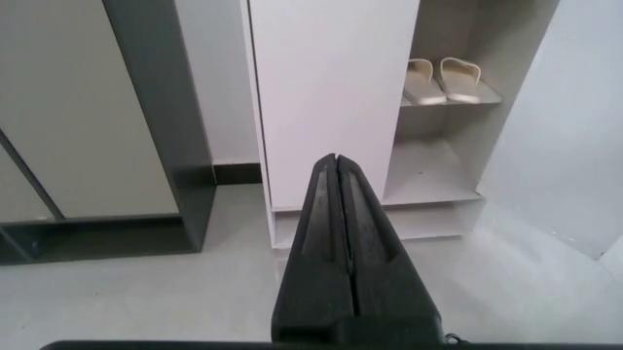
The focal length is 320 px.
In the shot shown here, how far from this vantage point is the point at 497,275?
75.6 centimetres

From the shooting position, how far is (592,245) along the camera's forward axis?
59.8 centimetres

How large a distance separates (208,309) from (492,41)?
834mm

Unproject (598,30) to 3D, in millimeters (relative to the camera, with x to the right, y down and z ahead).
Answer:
(425, -217, 468)

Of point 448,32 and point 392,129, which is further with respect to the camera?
point 448,32

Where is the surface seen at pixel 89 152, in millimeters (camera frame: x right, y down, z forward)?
(-401, -49, 590)

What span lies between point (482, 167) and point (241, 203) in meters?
0.62

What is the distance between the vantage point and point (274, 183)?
0.66 m

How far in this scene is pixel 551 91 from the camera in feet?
1.78

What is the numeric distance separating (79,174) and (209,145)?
0.35 meters

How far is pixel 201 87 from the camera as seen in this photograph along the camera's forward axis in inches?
31.80

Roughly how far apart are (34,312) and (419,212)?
2.999 ft

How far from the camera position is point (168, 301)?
2.363ft

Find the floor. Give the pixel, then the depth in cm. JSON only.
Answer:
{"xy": [146, 291], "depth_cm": 73.7}

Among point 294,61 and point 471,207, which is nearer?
point 294,61

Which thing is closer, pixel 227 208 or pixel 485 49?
pixel 485 49

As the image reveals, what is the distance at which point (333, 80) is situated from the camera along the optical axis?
1.739 feet

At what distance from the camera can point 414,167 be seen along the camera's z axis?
0.81 m
